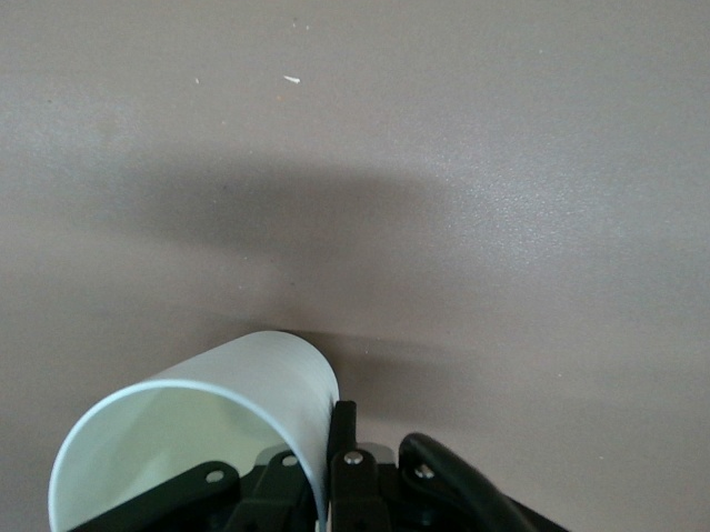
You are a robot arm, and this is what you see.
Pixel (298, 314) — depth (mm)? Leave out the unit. 182
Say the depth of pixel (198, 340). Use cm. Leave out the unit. 18.8
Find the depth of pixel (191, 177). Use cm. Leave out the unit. 17.8
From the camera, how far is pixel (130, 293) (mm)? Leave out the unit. 188
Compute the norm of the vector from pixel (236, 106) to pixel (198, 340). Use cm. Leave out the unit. 10.0
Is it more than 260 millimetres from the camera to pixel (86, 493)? nope
